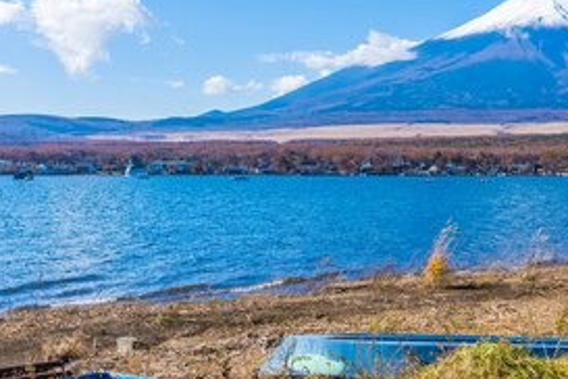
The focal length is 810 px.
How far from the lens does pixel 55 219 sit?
170 ft

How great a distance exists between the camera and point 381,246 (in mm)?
36151

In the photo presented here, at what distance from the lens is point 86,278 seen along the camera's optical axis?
92.1 feet

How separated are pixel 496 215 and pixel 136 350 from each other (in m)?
40.2

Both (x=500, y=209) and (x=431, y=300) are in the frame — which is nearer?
(x=431, y=300)

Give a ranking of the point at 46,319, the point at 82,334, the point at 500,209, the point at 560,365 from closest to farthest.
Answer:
the point at 560,365, the point at 82,334, the point at 46,319, the point at 500,209

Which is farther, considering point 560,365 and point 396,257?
point 396,257

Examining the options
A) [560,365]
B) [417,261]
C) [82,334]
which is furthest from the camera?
[417,261]

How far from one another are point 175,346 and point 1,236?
30.1 meters

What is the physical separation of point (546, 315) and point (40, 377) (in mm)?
8175

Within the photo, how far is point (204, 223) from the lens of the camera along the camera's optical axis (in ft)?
158

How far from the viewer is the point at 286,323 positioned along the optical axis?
1591cm

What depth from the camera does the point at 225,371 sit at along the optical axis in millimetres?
3287

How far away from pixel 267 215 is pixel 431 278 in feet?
109

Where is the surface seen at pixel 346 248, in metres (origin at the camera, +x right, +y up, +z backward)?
(2.79, -2.63, -35.57)

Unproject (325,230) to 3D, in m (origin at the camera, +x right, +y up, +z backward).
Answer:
(2.32, -2.23, -44.03)

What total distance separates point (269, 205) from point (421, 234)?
78.0ft

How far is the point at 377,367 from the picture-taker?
394 inches

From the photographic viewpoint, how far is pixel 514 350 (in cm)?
837

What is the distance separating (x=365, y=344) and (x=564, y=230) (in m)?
33.4

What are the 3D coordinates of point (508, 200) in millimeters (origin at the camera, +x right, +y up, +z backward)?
(17801, -940, -62506)

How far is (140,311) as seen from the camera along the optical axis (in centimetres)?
1945

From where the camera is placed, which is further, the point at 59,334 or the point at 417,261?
the point at 417,261
